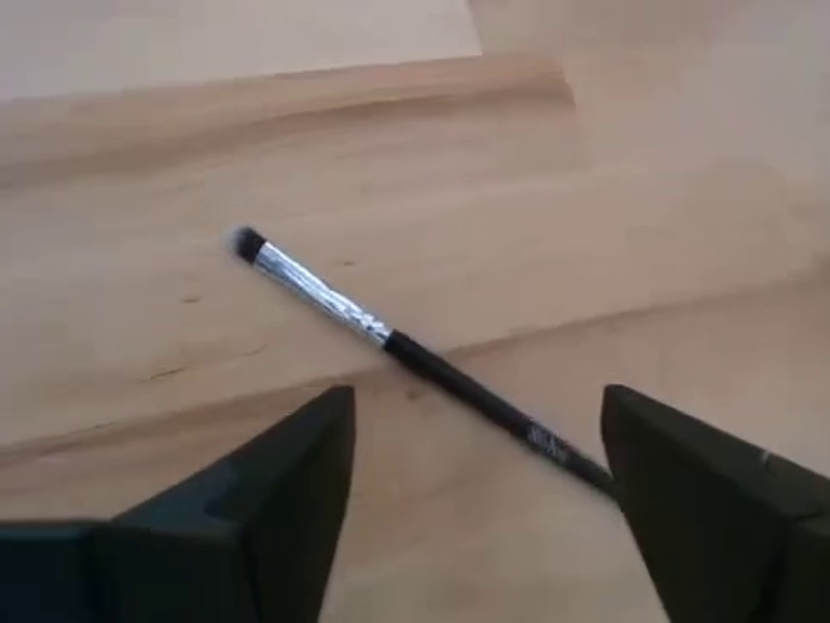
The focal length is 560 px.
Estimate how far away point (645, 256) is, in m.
0.171
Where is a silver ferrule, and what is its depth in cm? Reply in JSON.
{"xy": [275, 262], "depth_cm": 14.8}
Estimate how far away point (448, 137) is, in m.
0.169
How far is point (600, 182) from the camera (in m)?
0.175
